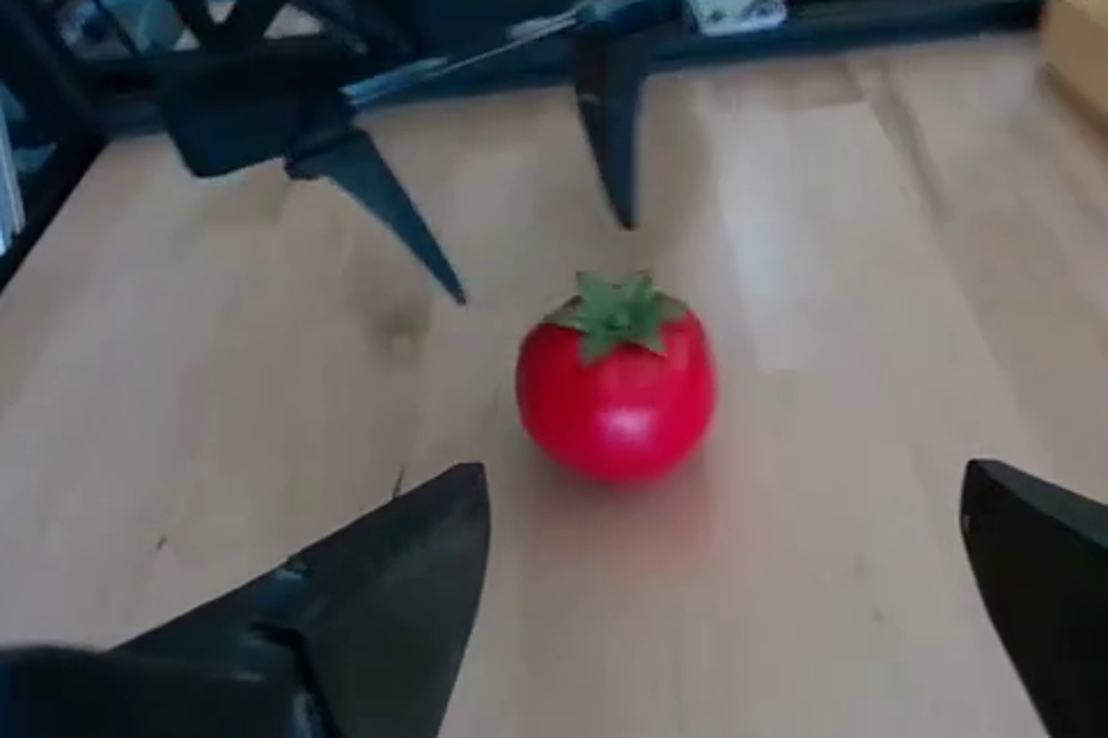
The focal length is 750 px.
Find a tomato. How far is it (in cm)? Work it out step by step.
Pixel: (615, 367)
Edges: (552, 454), (687, 307)
Span in pixels = √((687 - 552)² + (454 - 307)²) = 200 px
Physical span ≈ 6.7 cm
Distance from the camera = focal length × physical span / span in pixels = 750 × 6.7 / 200 = 25.1 cm
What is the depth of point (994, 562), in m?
0.097
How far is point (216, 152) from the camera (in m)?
0.220
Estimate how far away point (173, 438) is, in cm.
31.5
